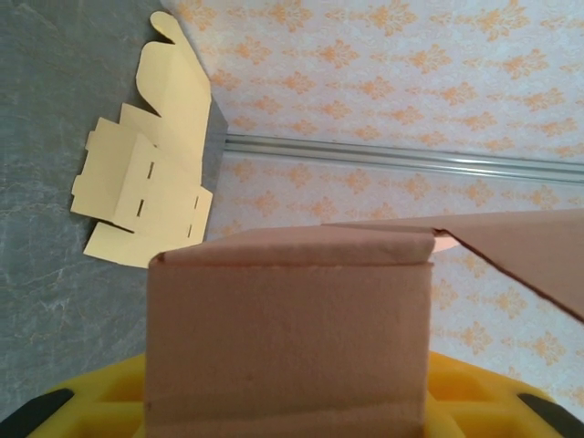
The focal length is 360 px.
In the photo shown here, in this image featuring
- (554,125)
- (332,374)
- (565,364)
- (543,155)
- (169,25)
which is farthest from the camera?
(543,155)

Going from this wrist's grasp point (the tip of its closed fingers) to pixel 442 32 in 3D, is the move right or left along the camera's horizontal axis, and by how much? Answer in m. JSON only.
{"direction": "right", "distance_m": 0.188}

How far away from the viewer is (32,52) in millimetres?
275

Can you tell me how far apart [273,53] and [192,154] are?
188 mm

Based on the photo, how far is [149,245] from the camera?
0.438 meters

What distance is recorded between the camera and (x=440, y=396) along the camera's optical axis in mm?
71

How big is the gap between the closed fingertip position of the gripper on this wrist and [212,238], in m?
0.681

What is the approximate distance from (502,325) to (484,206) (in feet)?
0.751

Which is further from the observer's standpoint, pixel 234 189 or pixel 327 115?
pixel 234 189

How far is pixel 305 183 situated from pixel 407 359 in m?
0.724

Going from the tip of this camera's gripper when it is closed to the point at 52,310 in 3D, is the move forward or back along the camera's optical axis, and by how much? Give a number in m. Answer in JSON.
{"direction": "forward", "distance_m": 0.231}

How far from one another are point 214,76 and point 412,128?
365 mm

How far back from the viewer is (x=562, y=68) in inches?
18.42

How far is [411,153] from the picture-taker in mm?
737

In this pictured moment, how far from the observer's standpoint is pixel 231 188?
786 mm

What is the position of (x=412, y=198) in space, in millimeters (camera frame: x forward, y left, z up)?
(732, -256, 44)

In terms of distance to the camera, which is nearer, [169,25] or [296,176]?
[169,25]

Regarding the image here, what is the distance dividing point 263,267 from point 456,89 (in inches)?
23.18

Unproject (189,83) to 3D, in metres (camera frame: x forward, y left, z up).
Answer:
(0.500, 0.137, 0.191)

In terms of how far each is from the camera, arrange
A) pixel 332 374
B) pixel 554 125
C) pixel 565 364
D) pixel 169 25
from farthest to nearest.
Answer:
pixel 565 364 → pixel 554 125 → pixel 169 25 → pixel 332 374

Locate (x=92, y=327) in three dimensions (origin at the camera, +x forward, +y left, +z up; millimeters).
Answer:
(383, 210, -116)

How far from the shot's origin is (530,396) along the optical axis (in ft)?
0.202

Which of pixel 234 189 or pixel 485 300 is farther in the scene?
pixel 234 189

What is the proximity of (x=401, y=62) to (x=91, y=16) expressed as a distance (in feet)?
1.249

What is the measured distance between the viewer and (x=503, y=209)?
70.8 cm

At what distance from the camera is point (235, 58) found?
54.1 centimetres

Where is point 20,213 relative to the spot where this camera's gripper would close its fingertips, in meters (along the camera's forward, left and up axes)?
(0.187, 0.212, 0.039)
